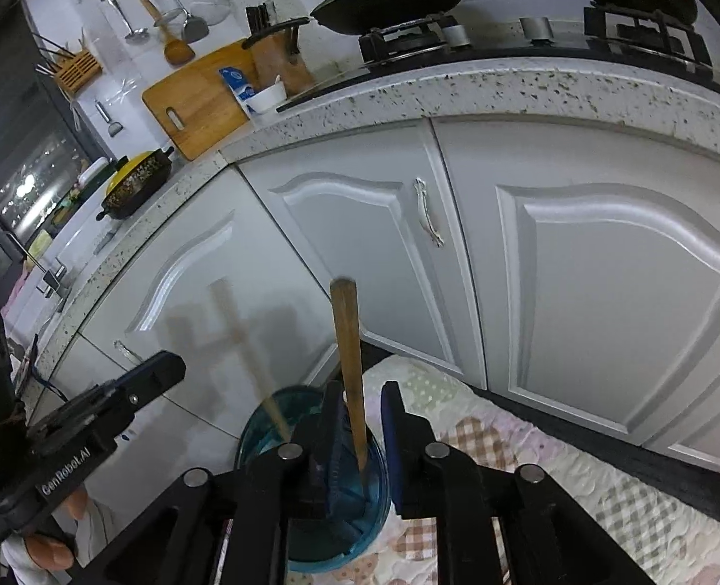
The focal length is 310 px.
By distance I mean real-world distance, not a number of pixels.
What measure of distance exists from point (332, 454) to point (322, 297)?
0.77 m

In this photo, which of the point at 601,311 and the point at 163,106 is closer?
the point at 601,311

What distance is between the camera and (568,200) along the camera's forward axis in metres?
0.25

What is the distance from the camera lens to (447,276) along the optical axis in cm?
46.5

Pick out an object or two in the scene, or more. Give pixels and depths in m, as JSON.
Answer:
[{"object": "quilted cloth", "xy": [578, 484], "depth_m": 0.175}]

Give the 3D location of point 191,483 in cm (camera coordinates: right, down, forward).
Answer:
(-4.4, 4.8, 5.9)

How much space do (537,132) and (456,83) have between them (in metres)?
0.08

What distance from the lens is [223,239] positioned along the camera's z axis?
0.59 meters

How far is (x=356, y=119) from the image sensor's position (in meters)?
0.30

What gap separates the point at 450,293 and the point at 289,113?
14.93 inches

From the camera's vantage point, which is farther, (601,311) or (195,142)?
(195,142)

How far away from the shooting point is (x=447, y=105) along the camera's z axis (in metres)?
0.23

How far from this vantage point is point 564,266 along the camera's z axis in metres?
0.30

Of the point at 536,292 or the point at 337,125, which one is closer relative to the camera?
the point at 337,125

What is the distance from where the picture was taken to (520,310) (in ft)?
1.37

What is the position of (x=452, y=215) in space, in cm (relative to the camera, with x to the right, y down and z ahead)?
(11.6, -9.7, 36.5)

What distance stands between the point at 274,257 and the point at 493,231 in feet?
1.67

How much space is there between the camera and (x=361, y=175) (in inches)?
15.86
